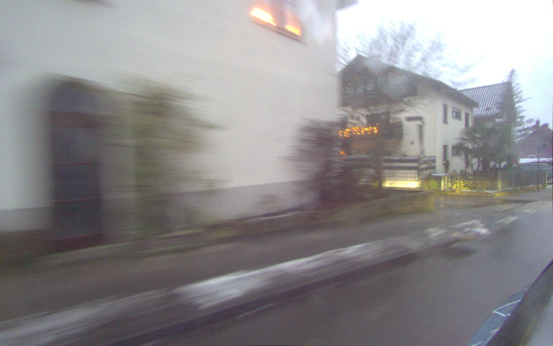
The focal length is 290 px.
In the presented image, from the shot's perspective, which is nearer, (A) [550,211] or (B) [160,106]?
(B) [160,106]

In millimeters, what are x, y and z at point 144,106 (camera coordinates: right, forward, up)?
(-2059, 4578, 973)

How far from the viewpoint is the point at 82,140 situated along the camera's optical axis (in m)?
4.49

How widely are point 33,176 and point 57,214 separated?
630mm

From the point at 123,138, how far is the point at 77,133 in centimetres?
70

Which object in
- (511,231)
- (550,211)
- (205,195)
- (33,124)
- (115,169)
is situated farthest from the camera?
(550,211)

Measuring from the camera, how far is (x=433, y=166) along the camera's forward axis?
16037 mm

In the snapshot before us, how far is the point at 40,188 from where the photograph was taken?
417 centimetres

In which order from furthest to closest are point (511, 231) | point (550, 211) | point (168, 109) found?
point (550, 211) > point (511, 231) > point (168, 109)

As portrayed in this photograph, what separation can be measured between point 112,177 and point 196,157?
1514mm

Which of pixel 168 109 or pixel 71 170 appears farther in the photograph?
pixel 168 109

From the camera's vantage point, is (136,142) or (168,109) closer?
(136,142)

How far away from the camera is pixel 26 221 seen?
400 centimetres

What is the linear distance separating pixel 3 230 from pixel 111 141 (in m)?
1.79

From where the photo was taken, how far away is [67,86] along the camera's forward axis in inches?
166

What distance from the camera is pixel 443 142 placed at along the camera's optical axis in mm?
19767

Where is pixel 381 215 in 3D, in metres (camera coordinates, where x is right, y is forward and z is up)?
(3.17, 8.32, -1.29)

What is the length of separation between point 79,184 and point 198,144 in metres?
2.02

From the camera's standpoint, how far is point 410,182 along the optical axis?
54.8ft

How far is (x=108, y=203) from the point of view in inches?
185

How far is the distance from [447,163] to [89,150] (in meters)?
22.0

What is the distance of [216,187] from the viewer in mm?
5903

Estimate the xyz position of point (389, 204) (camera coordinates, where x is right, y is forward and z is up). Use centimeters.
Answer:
(354, 865, -100)
